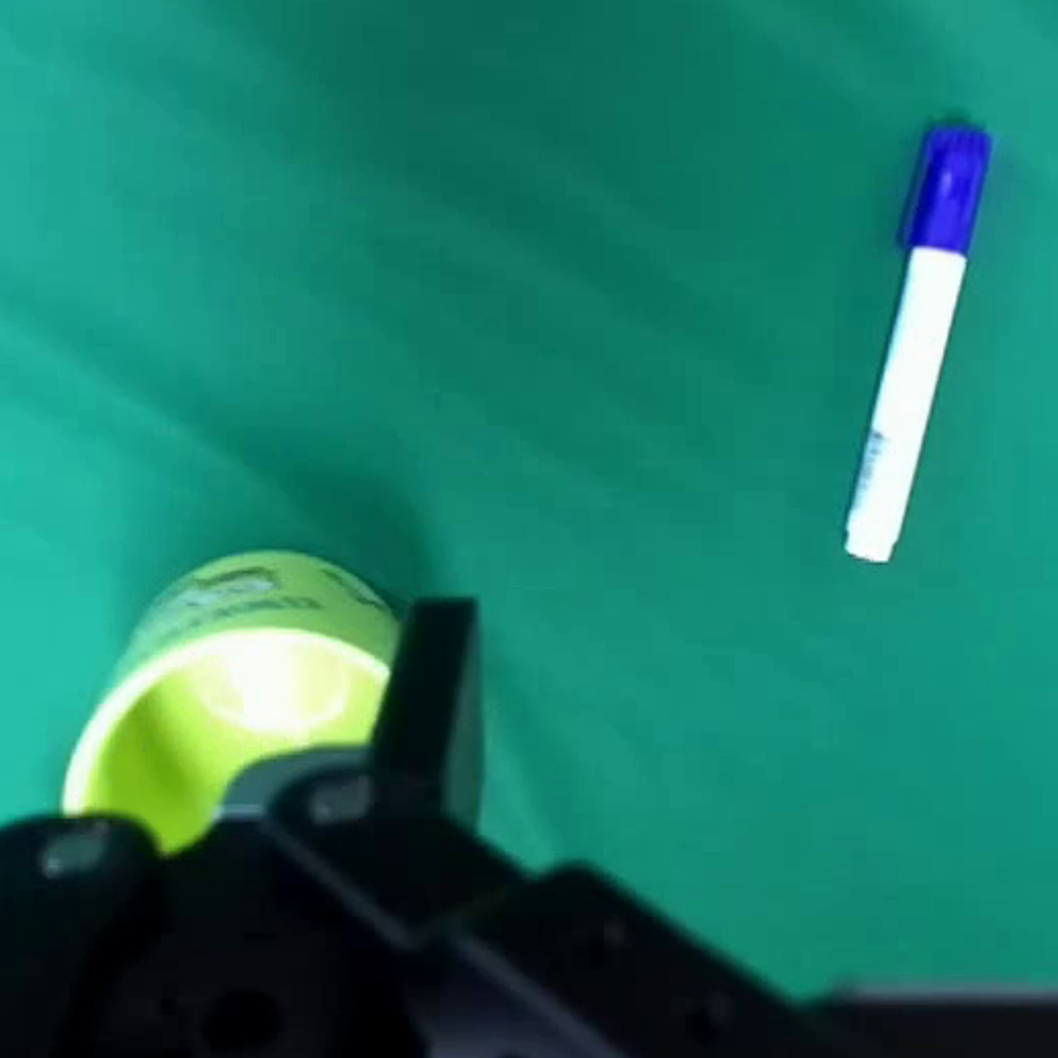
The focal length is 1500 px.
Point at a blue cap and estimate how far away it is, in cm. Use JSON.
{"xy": [954, 144], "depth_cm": 44.3}
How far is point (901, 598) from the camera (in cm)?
47.6
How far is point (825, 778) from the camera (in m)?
0.481
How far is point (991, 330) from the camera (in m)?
0.468
